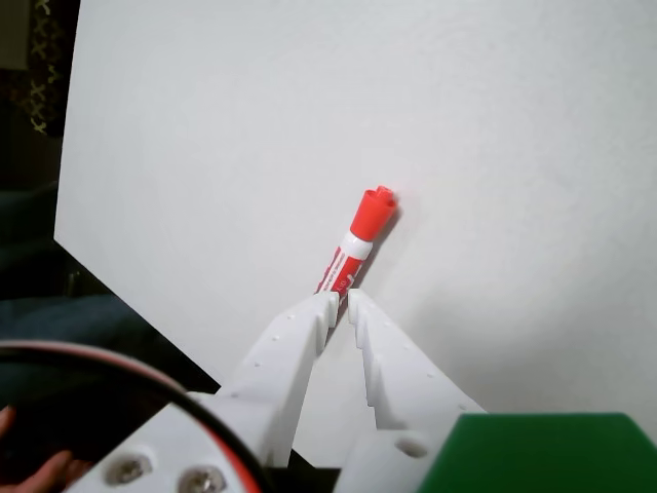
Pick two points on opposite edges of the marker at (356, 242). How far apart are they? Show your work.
True span: about 1.6 cm
Edge pixels: (344, 236), (370, 249)
Apparent span = sqrt((370 - 344)^2 + (249 - 236)^2) = 29 px
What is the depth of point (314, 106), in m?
0.197
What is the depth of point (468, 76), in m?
0.160
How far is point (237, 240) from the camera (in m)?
0.247
